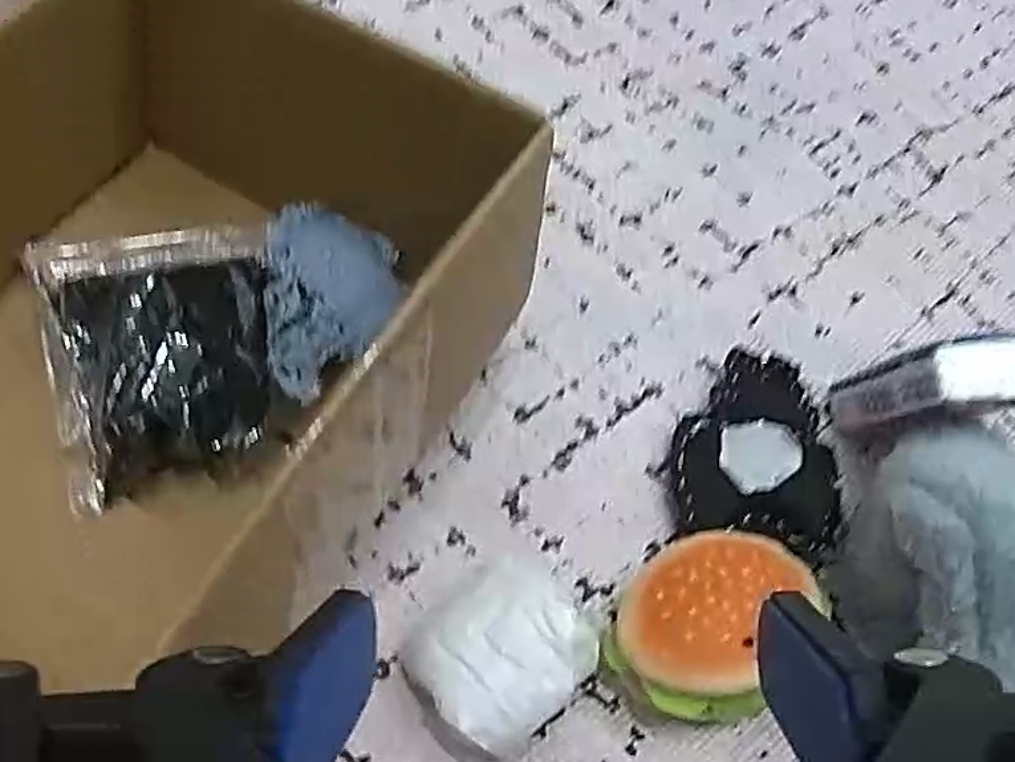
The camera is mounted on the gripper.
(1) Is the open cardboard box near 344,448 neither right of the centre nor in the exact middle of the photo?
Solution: yes
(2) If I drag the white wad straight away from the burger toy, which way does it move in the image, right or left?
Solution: left
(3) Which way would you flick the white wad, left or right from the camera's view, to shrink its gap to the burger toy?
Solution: right
